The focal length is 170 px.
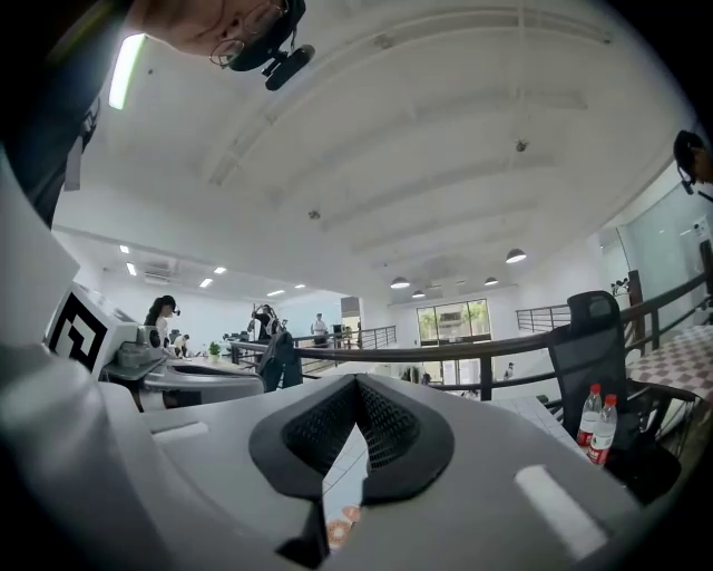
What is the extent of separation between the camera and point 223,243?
7.173ft

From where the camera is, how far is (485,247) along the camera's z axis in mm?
4311

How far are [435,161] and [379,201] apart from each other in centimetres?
126.2

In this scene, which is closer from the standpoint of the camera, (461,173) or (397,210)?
(461,173)

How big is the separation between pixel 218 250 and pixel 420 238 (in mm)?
4403

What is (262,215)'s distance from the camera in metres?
2.68

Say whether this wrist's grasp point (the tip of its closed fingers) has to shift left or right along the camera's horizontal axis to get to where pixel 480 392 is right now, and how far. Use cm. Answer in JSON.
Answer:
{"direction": "right", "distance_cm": 65.8}

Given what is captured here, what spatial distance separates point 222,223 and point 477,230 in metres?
5.64

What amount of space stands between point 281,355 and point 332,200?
2.84 m

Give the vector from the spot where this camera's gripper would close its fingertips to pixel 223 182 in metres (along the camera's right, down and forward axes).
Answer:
(-2.011, -1.673, 1.785)

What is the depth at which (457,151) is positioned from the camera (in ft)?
6.44

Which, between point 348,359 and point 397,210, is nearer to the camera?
point 348,359

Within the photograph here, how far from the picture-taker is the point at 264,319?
3316 mm

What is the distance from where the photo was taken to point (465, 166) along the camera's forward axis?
222.4 cm

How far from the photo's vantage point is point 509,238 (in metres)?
3.89

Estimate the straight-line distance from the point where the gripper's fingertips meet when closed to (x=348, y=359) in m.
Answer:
1.10

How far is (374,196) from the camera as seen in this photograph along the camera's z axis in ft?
9.78

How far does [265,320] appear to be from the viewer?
331.9 centimetres

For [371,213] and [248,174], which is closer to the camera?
[248,174]

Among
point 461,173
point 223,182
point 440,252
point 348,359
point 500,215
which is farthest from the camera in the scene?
point 440,252

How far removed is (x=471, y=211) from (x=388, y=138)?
2620mm

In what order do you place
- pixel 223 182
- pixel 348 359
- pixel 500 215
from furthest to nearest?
pixel 500 215 → pixel 223 182 → pixel 348 359

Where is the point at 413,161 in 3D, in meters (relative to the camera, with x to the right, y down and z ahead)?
(0.918, -2.052, 2.234)

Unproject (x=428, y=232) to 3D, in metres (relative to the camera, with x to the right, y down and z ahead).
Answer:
(1.813, -1.431, 3.934)

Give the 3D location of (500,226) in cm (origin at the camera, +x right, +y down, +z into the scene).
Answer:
(392.7, -169.6, 359.2)

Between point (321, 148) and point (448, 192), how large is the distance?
2.48 meters

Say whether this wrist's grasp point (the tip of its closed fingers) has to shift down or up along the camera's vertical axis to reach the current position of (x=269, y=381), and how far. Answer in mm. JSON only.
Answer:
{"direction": "down", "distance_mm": 594}
